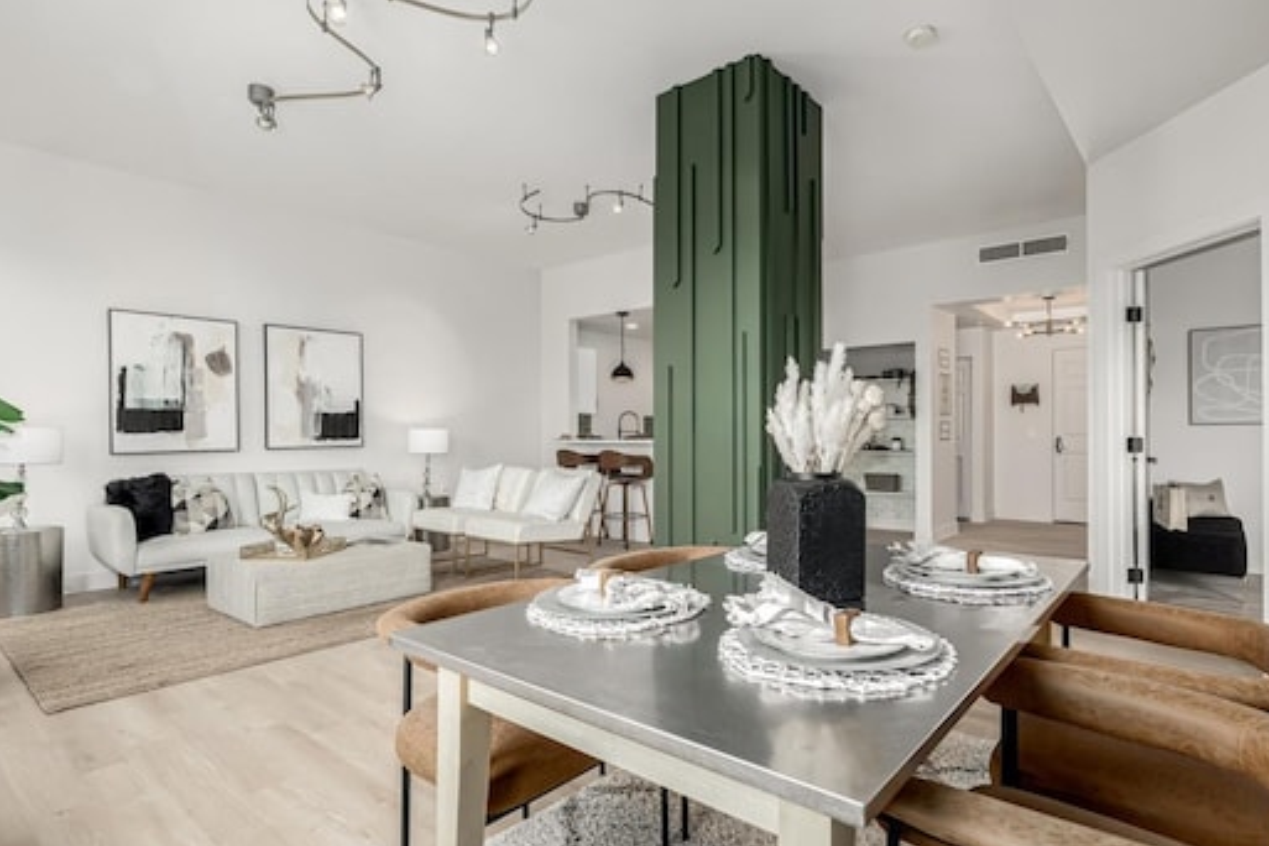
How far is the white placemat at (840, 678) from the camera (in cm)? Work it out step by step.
Opposite edges: (718, 659), (953, 672)
True size ≈ 29.4 cm
Size in pixels = sqrt((953 - 718)^2 + (672 - 659)^2) = 235 px
Focal length ≈ 710 px
Distance from the camera = focal length * true size / size in pixels = 710 * 29.4 / 235 = 88.8 cm
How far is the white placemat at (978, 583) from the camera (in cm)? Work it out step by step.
Opposite edges: (885, 583), (1050, 589)
True size ≈ 31.5 cm
Size in pixels = sqrt((1050 - 885)^2 + (589 - 583)^2) = 165 px
Distance from the camera = focal length * true size / size in pixels = 710 * 31.5 / 165 = 135.5 cm
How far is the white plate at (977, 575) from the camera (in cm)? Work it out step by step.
Opposite edges: (884, 571), (1039, 571)
True size ≈ 30.8 cm
Size in pixels = 1039 - 884 = 155 px
Distance from the camera = focal length * true size / size in pixels = 710 * 30.8 / 155 = 141.1 cm
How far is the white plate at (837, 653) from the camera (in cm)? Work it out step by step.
Opposite edges: (727, 634), (948, 647)
True size ≈ 28.6 cm
Size in pixels = sqrt((948 - 727)^2 + (647 - 634)^2) = 221 px
Distance from the camera = focal length * true size / size in pixels = 710 * 28.6 / 221 = 91.9 cm
